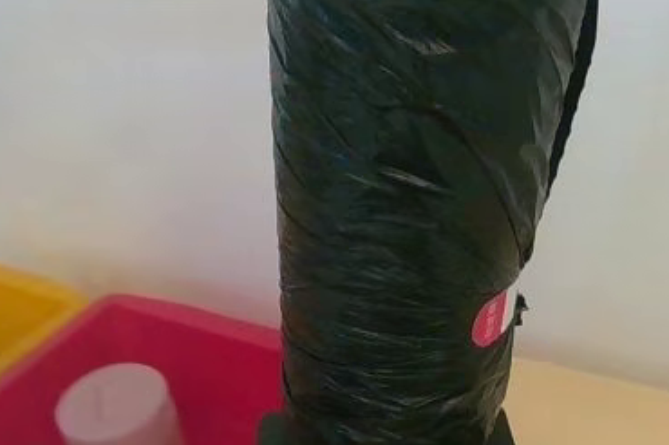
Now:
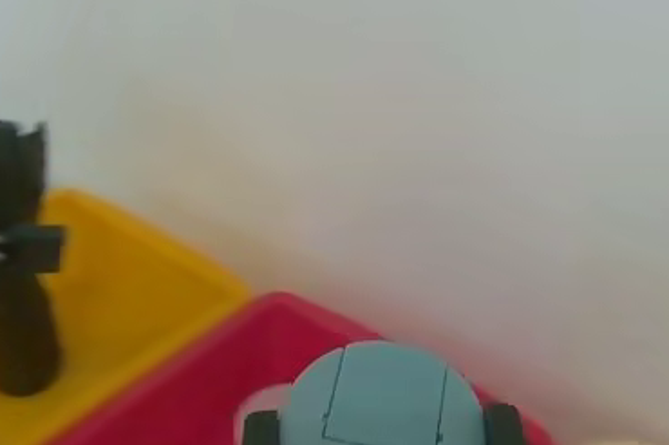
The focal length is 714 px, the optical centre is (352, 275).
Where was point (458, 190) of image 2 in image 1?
[236, 205]
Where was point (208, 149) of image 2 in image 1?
[29, 217]
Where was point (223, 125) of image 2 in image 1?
[36, 192]
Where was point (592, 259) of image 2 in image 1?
hidden
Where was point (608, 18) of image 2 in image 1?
hidden
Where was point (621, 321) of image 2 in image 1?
hidden
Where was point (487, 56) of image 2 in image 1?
[224, 83]
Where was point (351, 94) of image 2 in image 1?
[133, 140]
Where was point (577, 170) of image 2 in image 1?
hidden
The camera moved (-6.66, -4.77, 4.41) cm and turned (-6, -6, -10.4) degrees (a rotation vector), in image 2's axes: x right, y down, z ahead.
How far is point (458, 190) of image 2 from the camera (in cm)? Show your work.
In image 1: (236, 205)
Lens distortion: small
Corrected for the turn = (236, 205) rotated by (6, 6, 10.4) degrees = (331, 117)
Shift in x = 331 - 458 = -127 px
Pixels from centre = 331 - 352 = -21 px
Depth = (focal length * move right - pixels from centre * move ahead) / shift = (714 * (-6.66) - (-21) * 4.41) / (-127) = (-4755.24 - (-92.61)) / (-127) = -4662.63 / (-127) = 36.7 cm
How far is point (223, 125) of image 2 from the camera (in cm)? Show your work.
In image 1: (36, 192)
Lens distortion: small
Corrected for the turn = (36, 192) rotated by (6, 6, 10.4) degrees = (142, 72)
Shift in x = 142 - 223 = -81 px
Pixels from centre = 142 - 352 = -210 px
Depth = (focal length * move right - pixels from centre * move ahead) / shift = (714 * (-6.66) - (-210) * 4.41) / (-81) = (-4755.24 - (-926.1)) / (-81) = -3829.14 / (-81) = 47.3 cm
